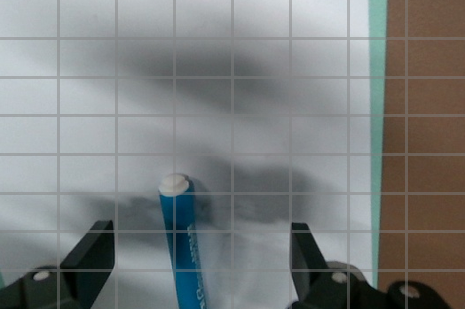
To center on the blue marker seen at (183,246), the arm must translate left.
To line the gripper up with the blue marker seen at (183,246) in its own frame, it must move 10 millimeters down.
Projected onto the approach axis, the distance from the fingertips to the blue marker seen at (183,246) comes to 9 millimeters.
